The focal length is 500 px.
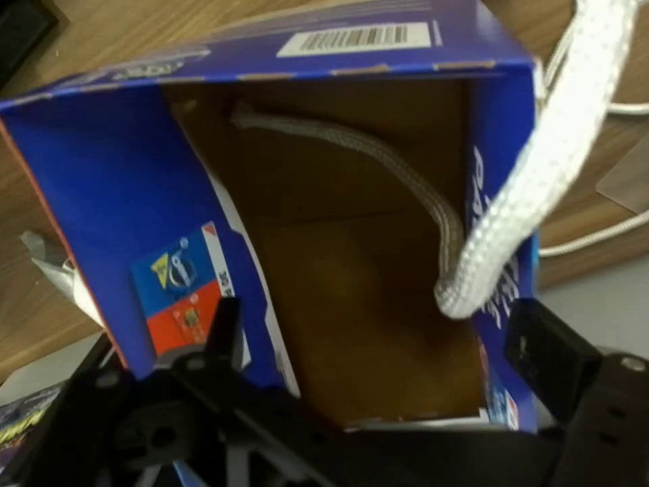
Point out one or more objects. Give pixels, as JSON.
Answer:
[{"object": "thick white rope", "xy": [551, 156]}]

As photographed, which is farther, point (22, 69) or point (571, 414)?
point (22, 69)

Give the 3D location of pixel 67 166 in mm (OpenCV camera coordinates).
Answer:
(-96, -29, 179)

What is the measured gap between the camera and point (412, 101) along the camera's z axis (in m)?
0.363

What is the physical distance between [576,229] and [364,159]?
175 millimetres

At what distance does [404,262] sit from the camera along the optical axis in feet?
1.431

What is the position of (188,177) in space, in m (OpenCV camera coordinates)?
(-0.066, -0.032, 0.236)

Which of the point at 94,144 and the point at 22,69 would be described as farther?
the point at 22,69

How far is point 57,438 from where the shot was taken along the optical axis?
8.6cm

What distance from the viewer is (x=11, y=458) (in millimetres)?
386

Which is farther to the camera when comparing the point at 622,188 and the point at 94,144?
the point at 622,188

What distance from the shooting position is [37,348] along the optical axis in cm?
56.8

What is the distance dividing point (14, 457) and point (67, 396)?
35.5 cm

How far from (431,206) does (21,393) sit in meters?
0.458

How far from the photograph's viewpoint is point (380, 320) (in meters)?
0.447

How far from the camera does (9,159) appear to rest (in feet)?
1.422

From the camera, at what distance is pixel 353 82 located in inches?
14.22

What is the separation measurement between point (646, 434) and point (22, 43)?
0.437 meters
